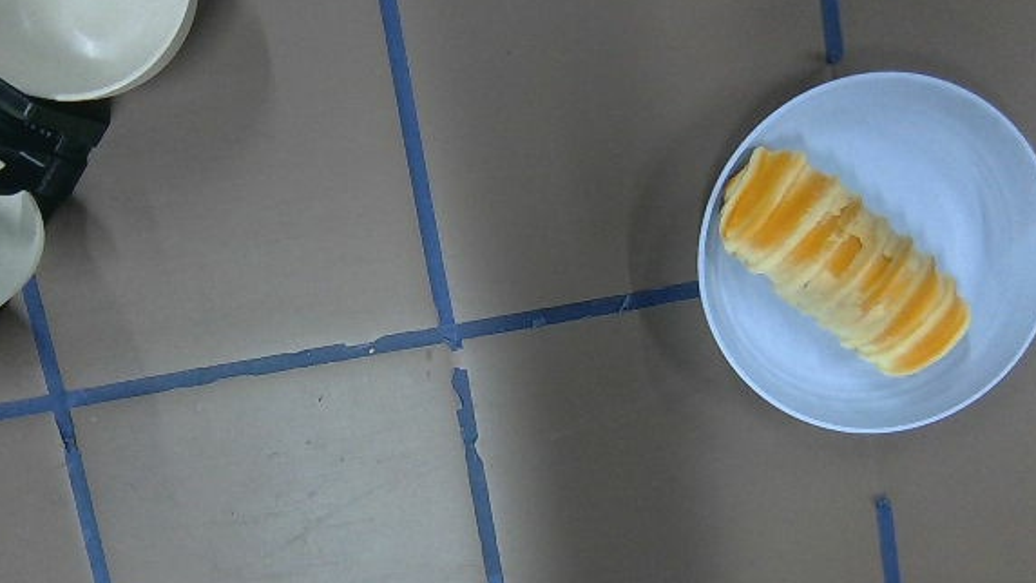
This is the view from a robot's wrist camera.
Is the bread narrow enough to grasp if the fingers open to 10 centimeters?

Yes

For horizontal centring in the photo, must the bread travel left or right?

left

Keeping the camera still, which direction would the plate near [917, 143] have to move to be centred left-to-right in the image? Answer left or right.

left

